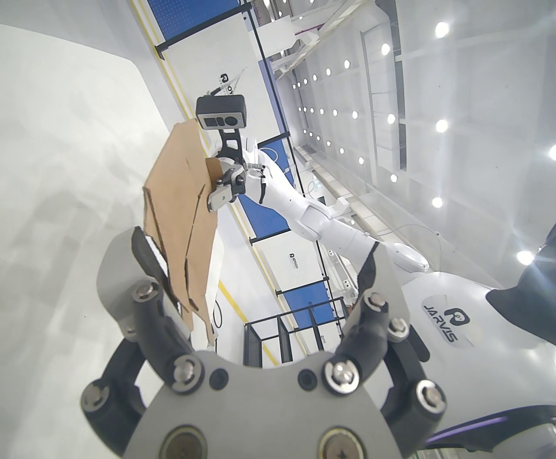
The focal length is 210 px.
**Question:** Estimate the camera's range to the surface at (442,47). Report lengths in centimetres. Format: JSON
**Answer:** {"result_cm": 280.5}

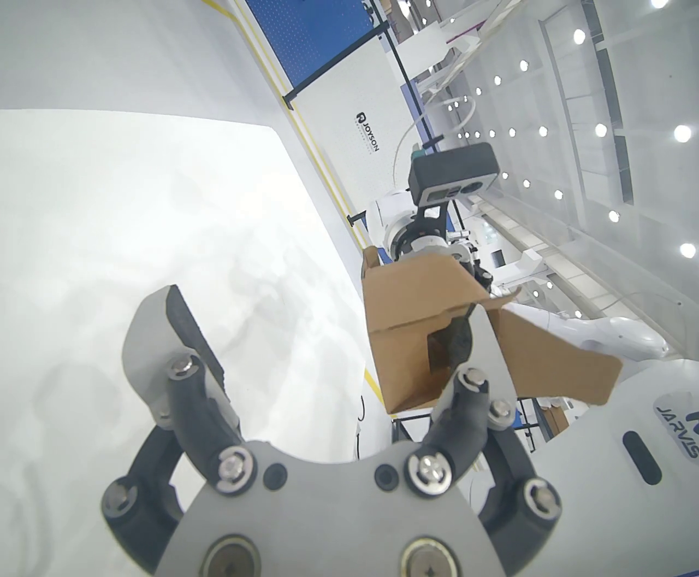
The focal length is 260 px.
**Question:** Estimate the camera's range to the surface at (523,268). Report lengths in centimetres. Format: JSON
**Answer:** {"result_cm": 524.5}

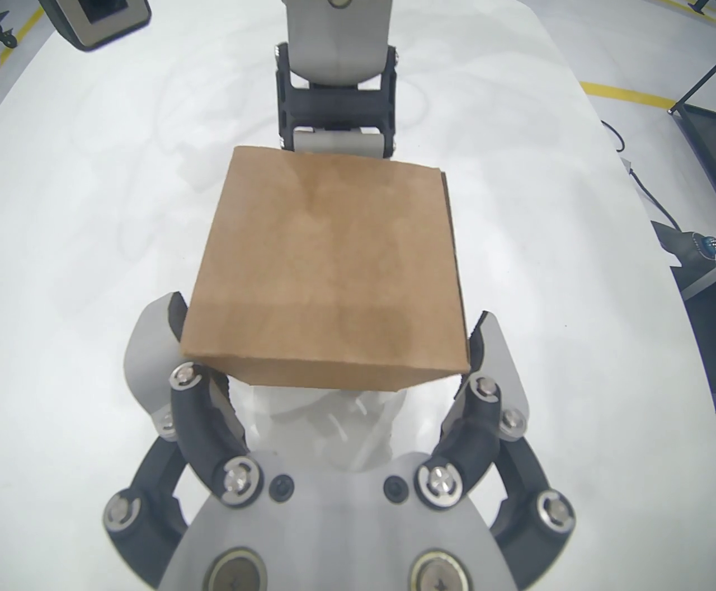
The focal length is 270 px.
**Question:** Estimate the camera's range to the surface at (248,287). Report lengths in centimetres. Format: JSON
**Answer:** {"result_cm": 8.0}

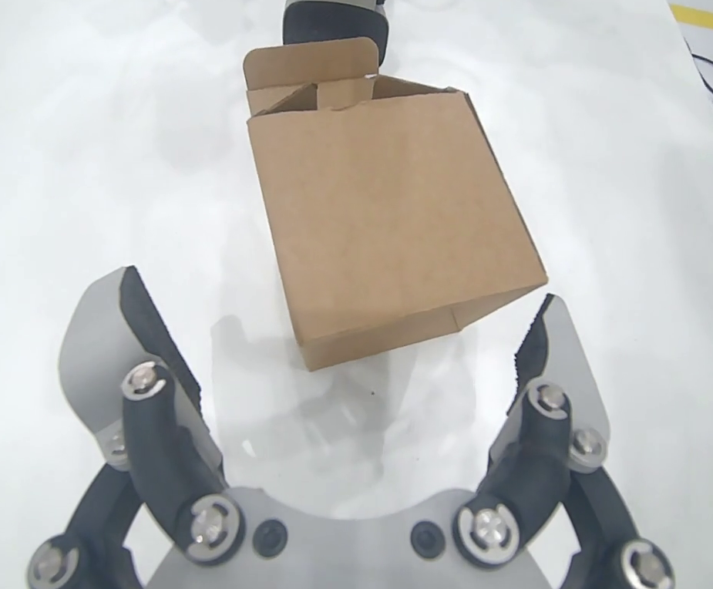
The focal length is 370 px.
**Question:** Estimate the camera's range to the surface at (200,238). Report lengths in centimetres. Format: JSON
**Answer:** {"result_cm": 19.2}

